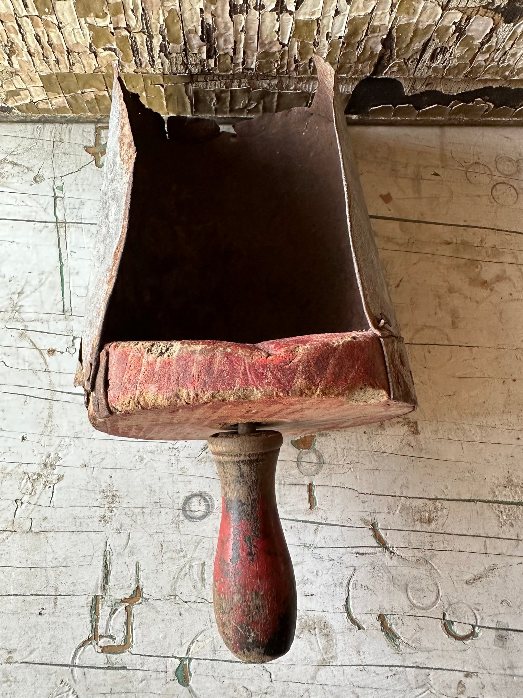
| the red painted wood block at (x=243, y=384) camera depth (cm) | 25.0 |
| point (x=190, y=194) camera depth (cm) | 39.8 |
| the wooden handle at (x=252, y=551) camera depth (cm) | 30.4 |
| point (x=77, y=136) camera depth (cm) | 42.5 |
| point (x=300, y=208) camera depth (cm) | 39.7 |
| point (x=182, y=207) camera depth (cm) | 39.4 |
